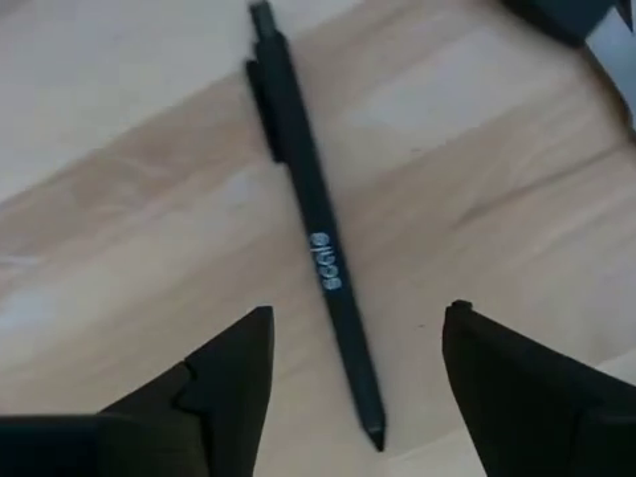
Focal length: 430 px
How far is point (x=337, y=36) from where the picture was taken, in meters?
Somewhere near 0.121 m.
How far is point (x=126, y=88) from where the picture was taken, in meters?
That's 0.125 m.
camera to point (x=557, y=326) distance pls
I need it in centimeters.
Close to 14.1 cm.
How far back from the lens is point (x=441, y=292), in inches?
Estimated at 5.5 in.
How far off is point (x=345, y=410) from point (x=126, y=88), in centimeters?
Close to 12.5 cm.
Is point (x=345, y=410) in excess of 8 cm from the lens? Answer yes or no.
Yes
